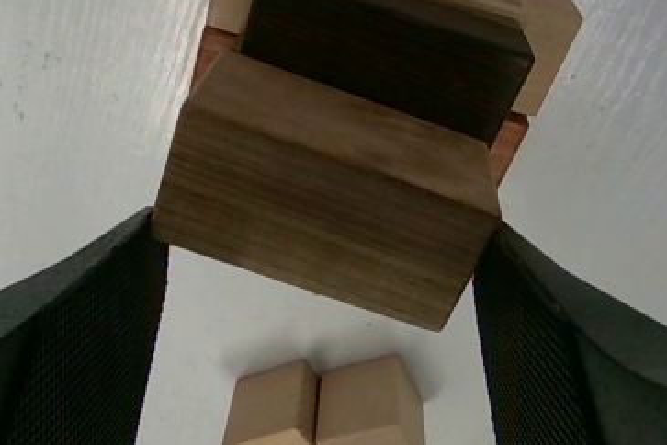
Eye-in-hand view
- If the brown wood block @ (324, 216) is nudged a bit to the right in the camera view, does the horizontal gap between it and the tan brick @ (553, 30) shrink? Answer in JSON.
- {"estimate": "yes"}
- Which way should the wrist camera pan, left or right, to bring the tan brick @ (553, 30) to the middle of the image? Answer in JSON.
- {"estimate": "right"}
